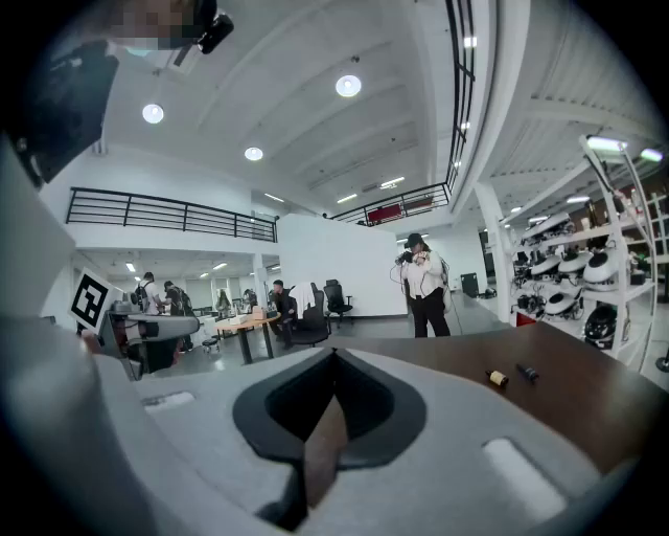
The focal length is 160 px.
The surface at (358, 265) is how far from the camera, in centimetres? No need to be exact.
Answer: 392 cm.
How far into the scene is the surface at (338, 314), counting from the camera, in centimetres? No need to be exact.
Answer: 409 cm.
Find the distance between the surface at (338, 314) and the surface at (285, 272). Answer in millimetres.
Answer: 2193 mm.
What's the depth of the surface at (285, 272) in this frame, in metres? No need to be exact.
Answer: 4.97 m.
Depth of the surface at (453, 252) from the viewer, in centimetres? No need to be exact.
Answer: 460 cm.
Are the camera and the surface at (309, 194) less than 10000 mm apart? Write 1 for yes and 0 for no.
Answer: 1
